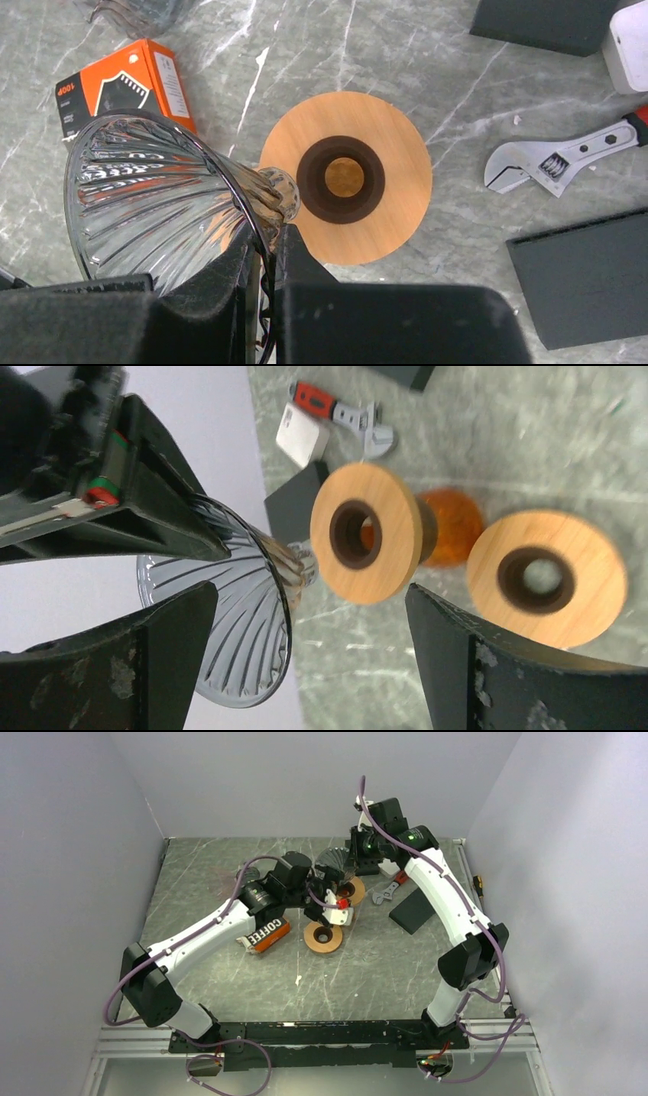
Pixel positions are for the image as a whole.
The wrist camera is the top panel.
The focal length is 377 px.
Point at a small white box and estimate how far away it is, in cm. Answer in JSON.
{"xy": [628, 48], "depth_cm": 30.2}
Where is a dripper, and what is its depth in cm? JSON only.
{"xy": [148, 201], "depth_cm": 17.5}
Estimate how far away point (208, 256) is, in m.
0.18
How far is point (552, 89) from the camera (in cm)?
33.9
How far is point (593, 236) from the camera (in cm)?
32.1
